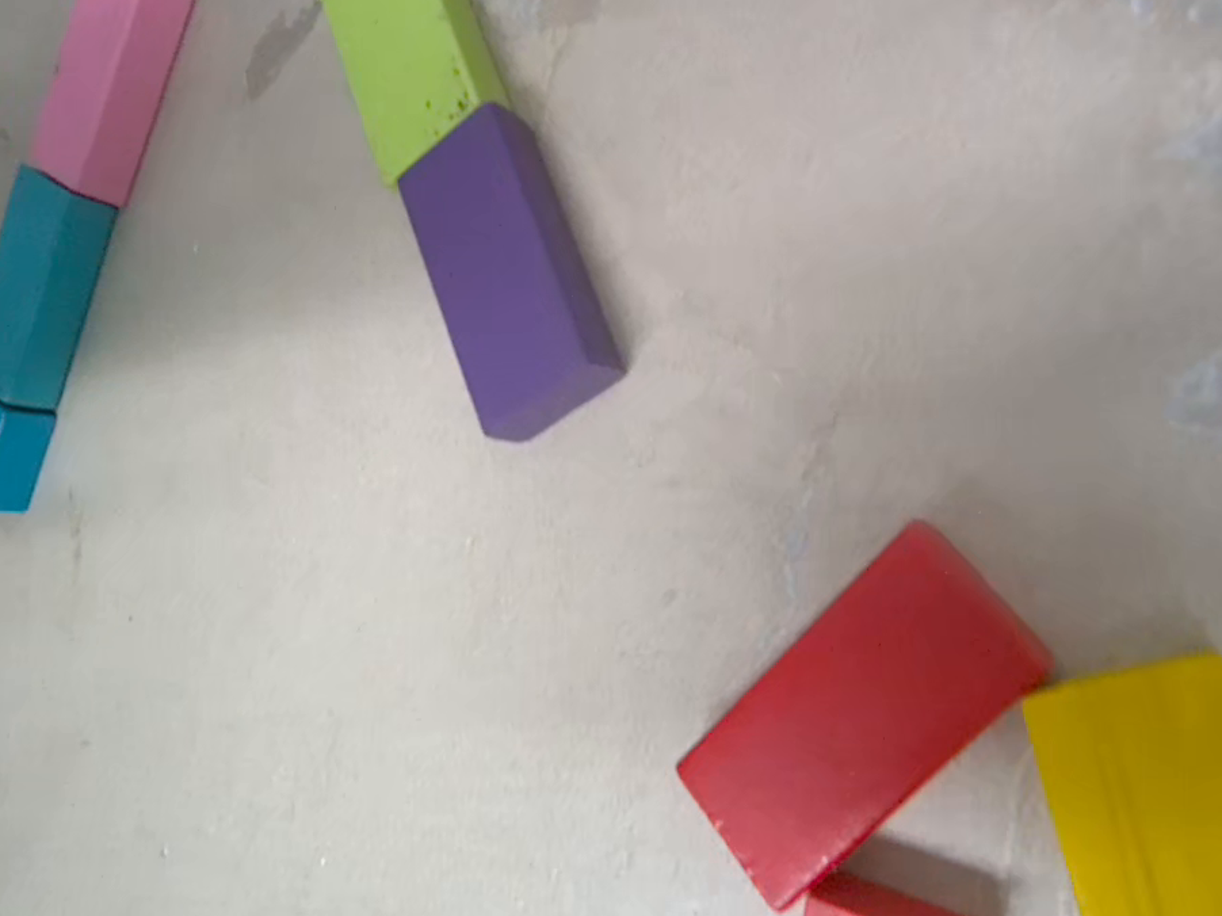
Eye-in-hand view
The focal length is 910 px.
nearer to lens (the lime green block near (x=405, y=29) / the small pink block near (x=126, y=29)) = lime green block
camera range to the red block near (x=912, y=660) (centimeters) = 15
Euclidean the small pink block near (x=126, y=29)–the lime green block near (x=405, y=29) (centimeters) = 11
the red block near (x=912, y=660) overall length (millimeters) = 61
